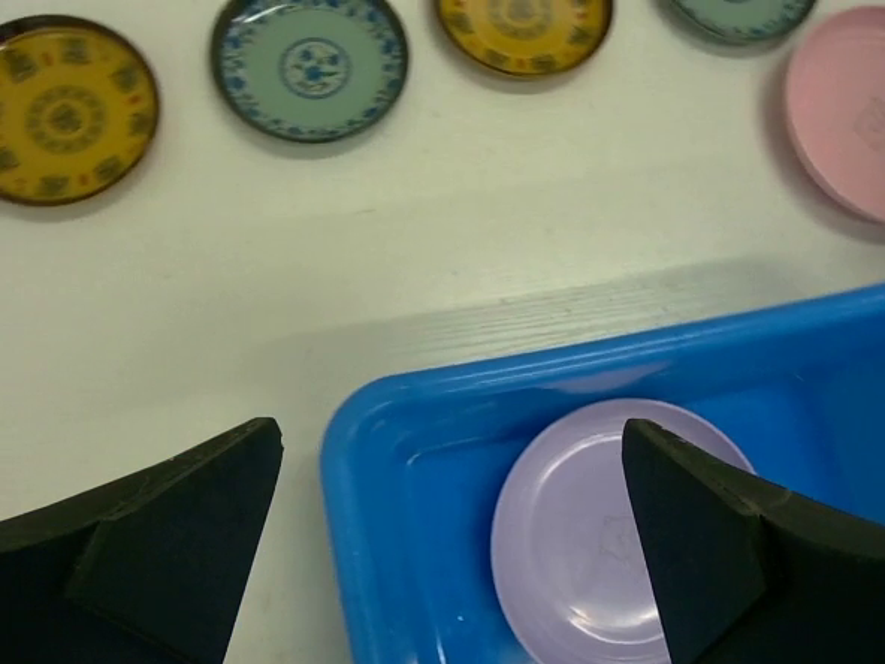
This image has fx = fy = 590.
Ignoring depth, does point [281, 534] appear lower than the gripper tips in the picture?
yes
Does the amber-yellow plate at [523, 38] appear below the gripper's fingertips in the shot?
no
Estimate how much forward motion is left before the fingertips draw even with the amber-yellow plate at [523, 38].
0.428 m
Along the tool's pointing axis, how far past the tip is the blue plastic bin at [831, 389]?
0.173 m
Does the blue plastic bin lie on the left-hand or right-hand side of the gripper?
right
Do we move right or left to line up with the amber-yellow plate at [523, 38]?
right
